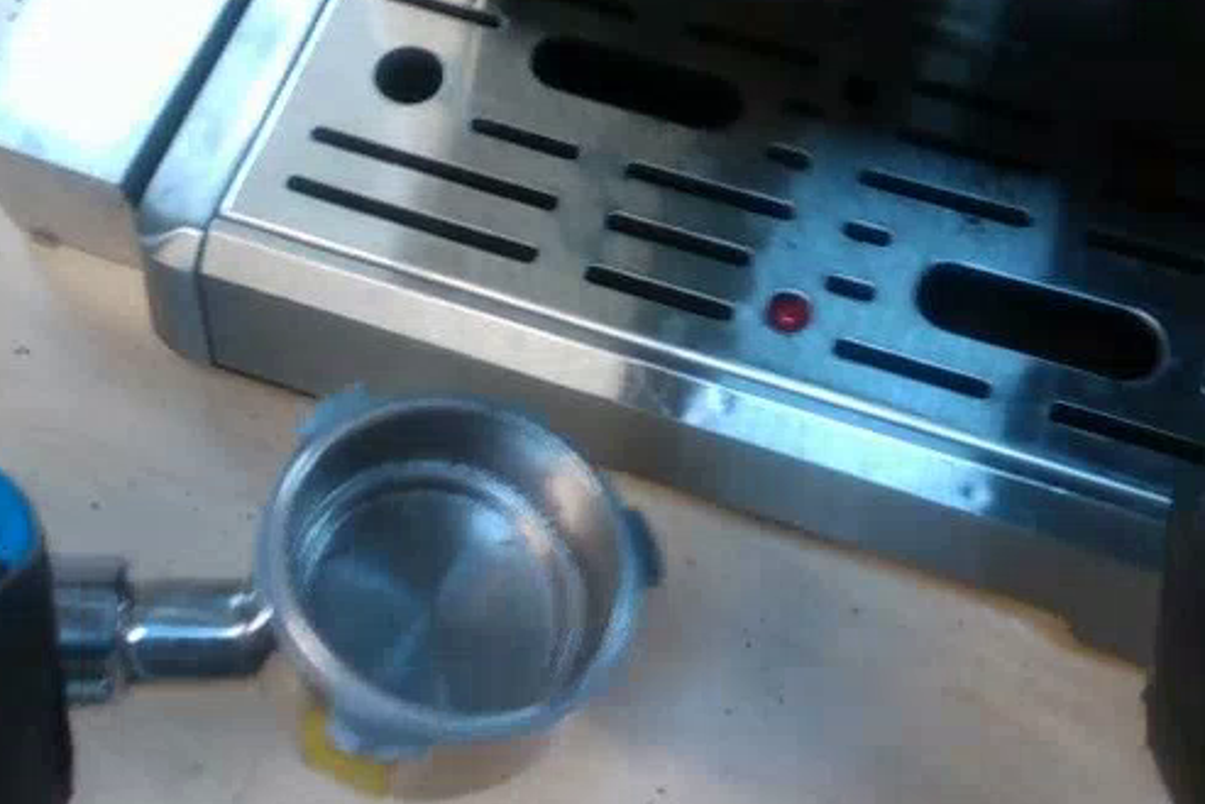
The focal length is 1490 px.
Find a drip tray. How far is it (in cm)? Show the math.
Position in the image: (839, 274)
Opposite edges: (726, 503), (878, 25)
Size in the image = sqrt((878 - 726)^2 + (503 - 25)^2) = 502 px
True size ≈ 13.0 cm
Depth = focal length * true size / size in the image = 1490 * 13.0 / 502 = 38.6 cm
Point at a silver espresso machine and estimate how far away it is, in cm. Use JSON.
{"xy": [798, 91], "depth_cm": 38.0}
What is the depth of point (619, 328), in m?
0.349
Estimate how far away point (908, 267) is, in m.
0.354
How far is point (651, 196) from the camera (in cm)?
36.6
